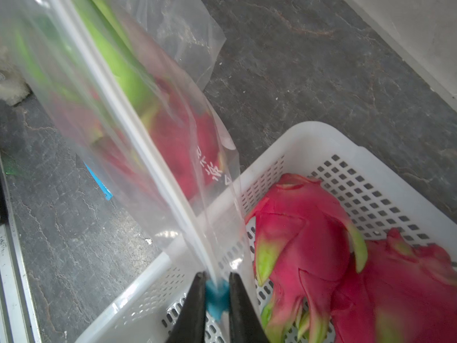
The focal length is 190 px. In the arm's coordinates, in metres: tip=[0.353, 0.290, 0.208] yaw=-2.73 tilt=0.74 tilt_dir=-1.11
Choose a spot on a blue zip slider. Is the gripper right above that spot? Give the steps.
Blue zip slider: pixel (217, 297)
Going straight down, the gripper lands at: (221, 281)
Gap right in the picture ≈ -0.002 m
Gap up in the picture ≈ -0.004 m
Picture right, in the arm's axes = (cos(yaw), sin(yaw)) = (cos(-2.73), sin(-2.73)) = (-0.916, -0.400)
Picture up, in the arm's axes = (-sin(yaw), cos(yaw)) = (0.400, -0.916)
Move = gap right × picture right + gap up × picture up = -0.002 × (-0.916, -0.400) + (-0.004) × (0.400, -0.916) = (0.000, 0.004) m
Target = tip + move = (0.353, 0.290) + (0.000, 0.004) = (0.353, 0.294) m
Distance to move = √(0.000² + 0.004²) = 0.004 m
Lined up (within 0.02 m)? 0.004 < 0.02, so yes
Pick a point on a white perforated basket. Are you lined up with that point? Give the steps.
White perforated basket: pixel (312, 127)
Going straight down, the gripper lands at: (221, 281)
Gap right in the picture ≈ 0.092 m
Gap up in the picture ≈ 0.120 m
Picture right, in the arm's axes = (cos(yaw), sin(yaw)) = (cos(-2.73), sin(-2.73)) = (-0.916, -0.400)
Picture up, in the arm's axes = (-sin(yaw), cos(yaw)) = (0.400, -0.916)
Move = gap right × picture right + gap up × picture up = 0.092 × (-0.916, -0.400) + 0.120 × (0.400, -0.916) = (-0.036, -0.147) m
Target = tip + move = (0.353, 0.290) + (-0.036, -0.147) = (0.317, 0.143) m
Distance to move = √((-0.036)² + (-0.147)²) = 0.151 m
Lined up (within 0.02 m)? 0.151 ≥ 0.02, so no
